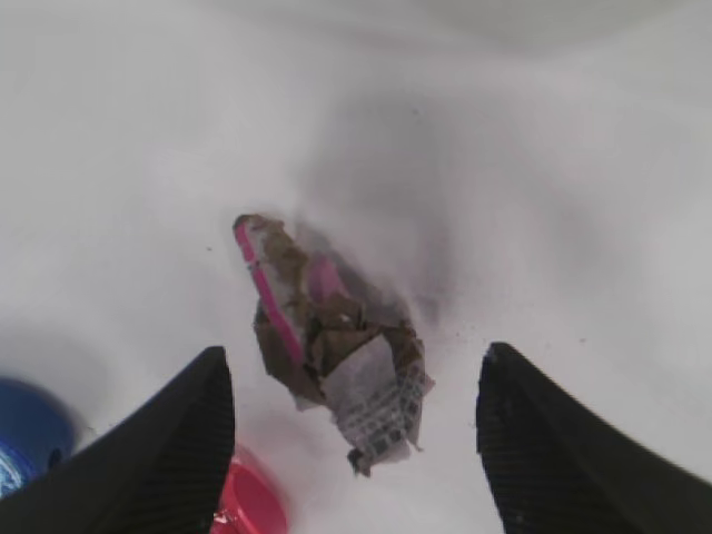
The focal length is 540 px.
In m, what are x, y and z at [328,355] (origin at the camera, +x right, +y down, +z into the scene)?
(-0.006, 0.024, 0.118)

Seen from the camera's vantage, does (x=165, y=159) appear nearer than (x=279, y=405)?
Yes

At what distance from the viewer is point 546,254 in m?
0.137

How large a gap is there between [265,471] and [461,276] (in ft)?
0.261

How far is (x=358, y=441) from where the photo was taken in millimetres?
116

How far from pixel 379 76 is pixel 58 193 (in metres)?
0.078

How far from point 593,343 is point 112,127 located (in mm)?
130

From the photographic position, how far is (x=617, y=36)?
119 millimetres

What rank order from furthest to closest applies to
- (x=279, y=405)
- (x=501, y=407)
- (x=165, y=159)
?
(x=279, y=405), (x=165, y=159), (x=501, y=407)

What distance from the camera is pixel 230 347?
14.3 cm

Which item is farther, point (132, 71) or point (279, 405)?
point (279, 405)

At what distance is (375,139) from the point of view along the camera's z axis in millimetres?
125

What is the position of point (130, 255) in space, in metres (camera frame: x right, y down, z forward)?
(-0.055, 0.002, 0.133)

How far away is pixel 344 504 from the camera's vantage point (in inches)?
6.39

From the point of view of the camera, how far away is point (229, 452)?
114 millimetres

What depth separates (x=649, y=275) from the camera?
0.140 meters

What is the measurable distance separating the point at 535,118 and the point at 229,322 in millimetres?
89
